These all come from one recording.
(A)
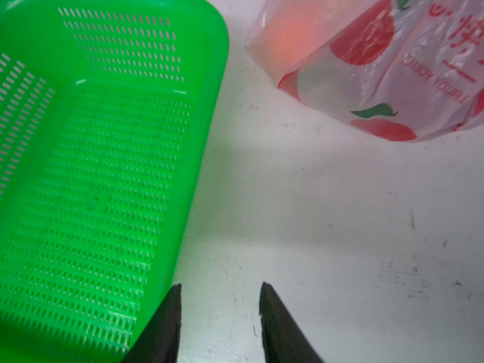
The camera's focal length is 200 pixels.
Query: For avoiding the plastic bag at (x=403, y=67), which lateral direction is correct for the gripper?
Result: left
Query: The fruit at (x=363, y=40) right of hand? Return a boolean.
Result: true
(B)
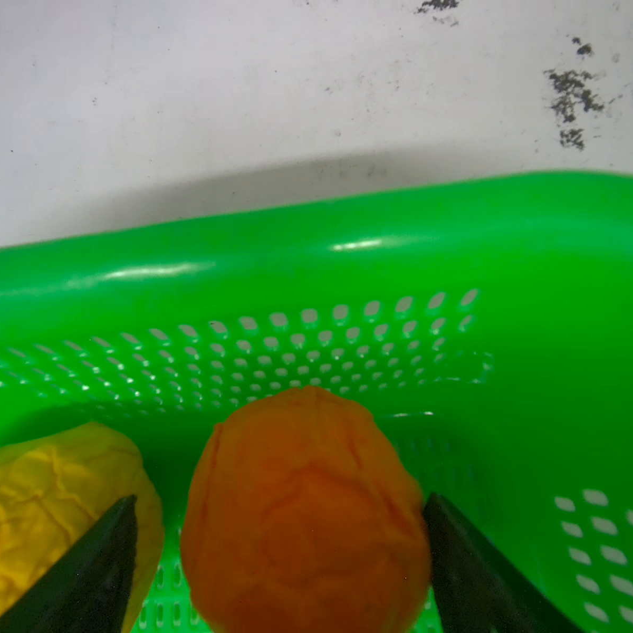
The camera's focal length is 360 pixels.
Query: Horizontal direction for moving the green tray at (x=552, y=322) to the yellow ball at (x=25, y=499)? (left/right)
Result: left
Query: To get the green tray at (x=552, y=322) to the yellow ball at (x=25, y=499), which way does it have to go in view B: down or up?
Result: down
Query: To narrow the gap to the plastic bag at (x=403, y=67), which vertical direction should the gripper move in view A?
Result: up
